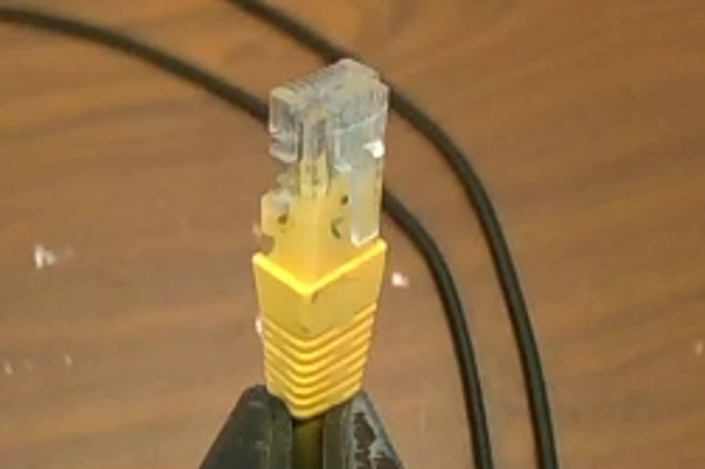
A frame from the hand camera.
Query: I'd like to know the width of the yellow plug seen at 324,251. Tell me briefly.
Result: 1.4 centimeters wide.
Query: What depth would a depth sensor at the camera report for the yellow plug seen at 324,251? Tell me briefly.
Result: About 11.8 centimeters from the camera.
